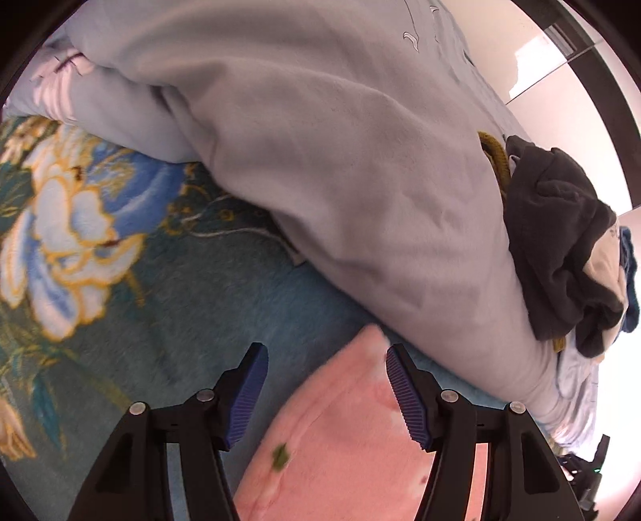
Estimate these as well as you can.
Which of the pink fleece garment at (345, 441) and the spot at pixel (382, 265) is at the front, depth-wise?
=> The spot at pixel (382, 265)
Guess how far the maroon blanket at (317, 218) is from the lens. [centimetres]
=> There isn't a maroon blanket in this view.
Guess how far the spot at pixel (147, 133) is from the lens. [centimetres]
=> Approximately 10.3 centimetres
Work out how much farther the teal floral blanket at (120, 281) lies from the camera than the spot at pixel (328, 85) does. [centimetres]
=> Approximately 4.2 centimetres
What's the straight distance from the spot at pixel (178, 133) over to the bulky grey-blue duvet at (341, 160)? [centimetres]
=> Approximately 9.8 centimetres
